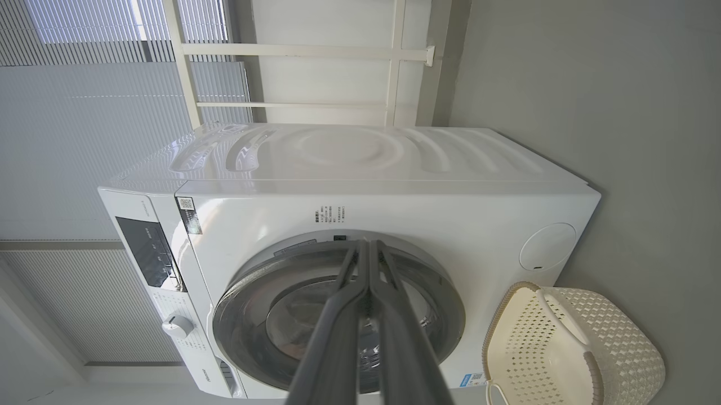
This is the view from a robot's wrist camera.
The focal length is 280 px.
Tell me the distance from the viewpoint to the spot at pixel (589, 245). I need it in cm. A rough figure will do.
Approx. 48 cm.
Identify the one closer to the camera: the spot at pixel (222, 209) or the spot at pixel (200, 148).
The spot at pixel (222, 209).
How far does the spot at pixel (159, 158) lie from the point of view of this shot? I need it in cm. A rough figure will do.
Approx. 47 cm.
From this vantage point, how far off is the spot at pixel (433, 53)? I need it in cm. A rough figure will do.
Approx. 104 cm.
At what distance from the camera does the spot at pixel (75, 107) appear? I need it in cm. A rough figure will do.
Approx. 110 cm.
Estimate the camera's range to the spot at pixel (290, 168). I need it in cm. A rough figure will do.
Approx. 47 cm.
